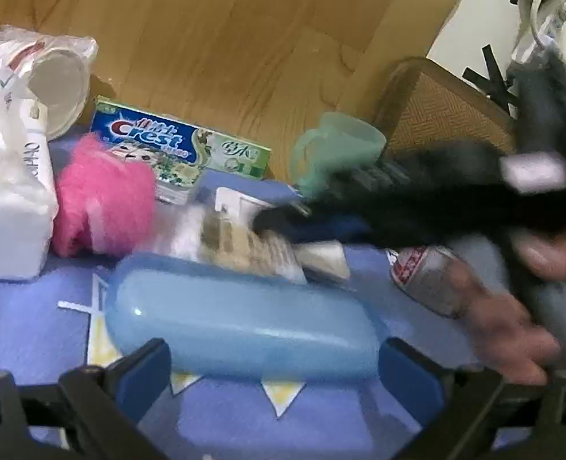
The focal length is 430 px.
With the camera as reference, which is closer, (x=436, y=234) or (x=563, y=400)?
(x=563, y=400)

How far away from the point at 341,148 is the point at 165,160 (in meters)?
0.209

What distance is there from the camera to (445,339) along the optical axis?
0.308 m

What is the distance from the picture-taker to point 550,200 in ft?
0.516

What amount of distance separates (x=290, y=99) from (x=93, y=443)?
498mm

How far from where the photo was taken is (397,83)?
0.526 metres

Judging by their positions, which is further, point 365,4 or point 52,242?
point 365,4

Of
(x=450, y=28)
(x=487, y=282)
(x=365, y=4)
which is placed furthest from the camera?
(x=450, y=28)

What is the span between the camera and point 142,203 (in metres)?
0.198

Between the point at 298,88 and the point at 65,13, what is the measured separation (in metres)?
0.300

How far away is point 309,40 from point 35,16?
1.082 ft

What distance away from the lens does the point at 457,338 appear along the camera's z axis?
1.031ft

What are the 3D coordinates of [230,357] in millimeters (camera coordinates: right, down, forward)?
(-21, 52, 167)

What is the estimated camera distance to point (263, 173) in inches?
18.46

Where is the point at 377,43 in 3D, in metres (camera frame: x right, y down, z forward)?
(0.122, -0.242, 0.506)

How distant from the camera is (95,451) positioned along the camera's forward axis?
6.5 cm

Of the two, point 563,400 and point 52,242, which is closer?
point 563,400

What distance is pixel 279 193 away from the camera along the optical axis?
0.456 metres

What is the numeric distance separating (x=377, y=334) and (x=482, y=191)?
3.41 inches

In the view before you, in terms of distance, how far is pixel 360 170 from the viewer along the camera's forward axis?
0.186 m

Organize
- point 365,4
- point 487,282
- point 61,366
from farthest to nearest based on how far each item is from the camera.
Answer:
point 365,4, point 487,282, point 61,366

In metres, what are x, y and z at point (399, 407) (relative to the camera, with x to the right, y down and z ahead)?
(0.063, 0.095, 0.209)

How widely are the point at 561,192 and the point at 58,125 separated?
1.188 ft
